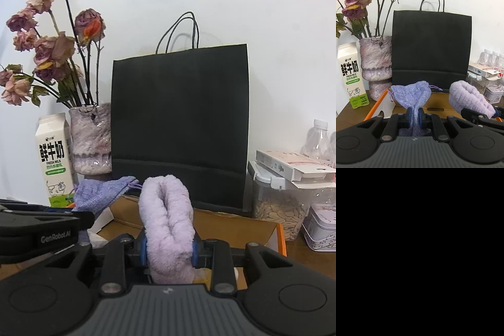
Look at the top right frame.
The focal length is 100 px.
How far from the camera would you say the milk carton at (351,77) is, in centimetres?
25.5 centimetres
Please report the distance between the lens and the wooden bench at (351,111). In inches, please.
11.0 inches
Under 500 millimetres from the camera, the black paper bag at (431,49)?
yes
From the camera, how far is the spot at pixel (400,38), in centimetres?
26.5 centimetres
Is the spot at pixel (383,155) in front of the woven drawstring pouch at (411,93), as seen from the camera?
yes
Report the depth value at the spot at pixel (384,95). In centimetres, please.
26.9 centimetres
